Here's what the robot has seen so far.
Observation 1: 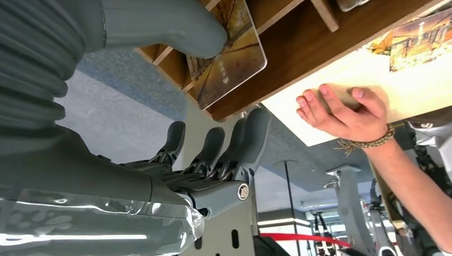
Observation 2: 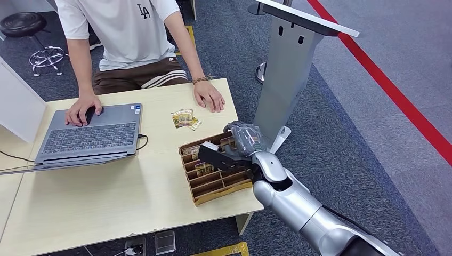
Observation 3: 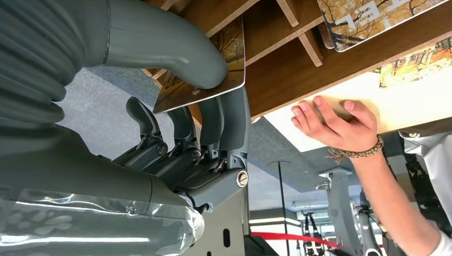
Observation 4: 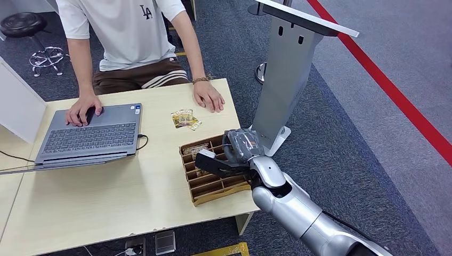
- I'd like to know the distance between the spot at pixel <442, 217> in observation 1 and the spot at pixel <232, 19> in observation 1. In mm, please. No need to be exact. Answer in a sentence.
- The estimated distance from the spot at pixel <232, 19> in observation 1 to the spot at pixel <442, 217> in observation 1 is 530 mm.
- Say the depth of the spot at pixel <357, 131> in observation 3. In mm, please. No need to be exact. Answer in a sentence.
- From the lens, the spot at pixel <357, 131> in observation 3 is about 388 mm away.
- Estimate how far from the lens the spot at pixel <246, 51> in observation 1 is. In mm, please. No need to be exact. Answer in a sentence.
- In camera coordinates, the spot at pixel <246, 51> in observation 1 has a depth of 128 mm.
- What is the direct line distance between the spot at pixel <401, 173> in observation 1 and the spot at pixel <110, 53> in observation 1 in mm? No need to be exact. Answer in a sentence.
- As the crow flies, the spot at pixel <401, 173> in observation 1 to the spot at pixel <110, 53> in observation 1 is 1272 mm.
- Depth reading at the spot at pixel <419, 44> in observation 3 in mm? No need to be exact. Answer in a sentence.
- Seen from the camera, the spot at pixel <419, 44> in observation 3 lies at a depth of 105 mm.
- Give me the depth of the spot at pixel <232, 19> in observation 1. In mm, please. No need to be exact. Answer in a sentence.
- From where the picture was taken, the spot at pixel <232, 19> in observation 1 is about 137 mm away.
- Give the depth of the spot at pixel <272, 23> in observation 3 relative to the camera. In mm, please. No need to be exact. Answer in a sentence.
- The distance between the lens and the spot at pixel <272, 23> in observation 3 is 136 mm.
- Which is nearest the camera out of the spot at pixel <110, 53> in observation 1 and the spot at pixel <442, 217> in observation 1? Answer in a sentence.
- Of the spot at pixel <110, 53> in observation 1 and the spot at pixel <442, 217> in observation 1, the one in front from the camera's view is the spot at pixel <442, 217> in observation 1.
